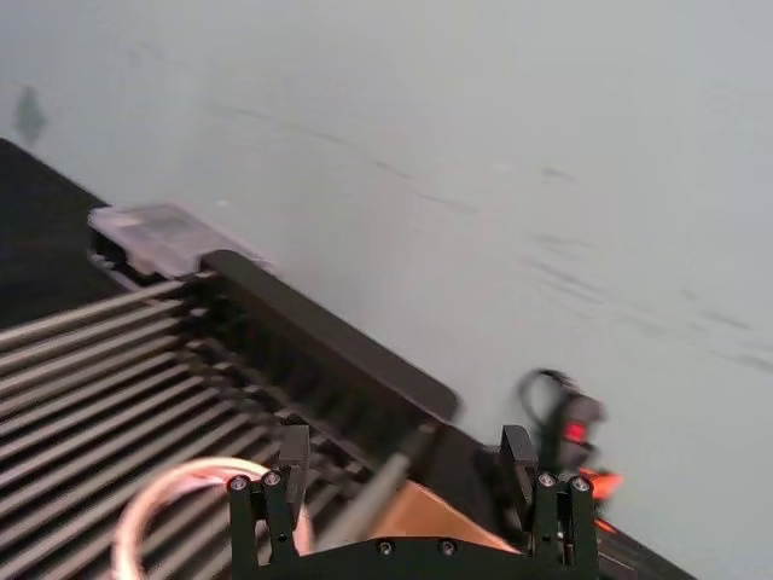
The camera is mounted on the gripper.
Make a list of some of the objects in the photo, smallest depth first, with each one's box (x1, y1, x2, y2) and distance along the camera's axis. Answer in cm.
- pink ring: [112, 457, 313, 580], 27.2 cm
- brown cardboard box: [370, 481, 517, 552], 29.2 cm
- black roller conveyor: [0, 253, 457, 580], 30.7 cm
- orange plastic object: [580, 468, 623, 500], 31.1 cm
- clear plastic box: [89, 203, 267, 279], 43.8 cm

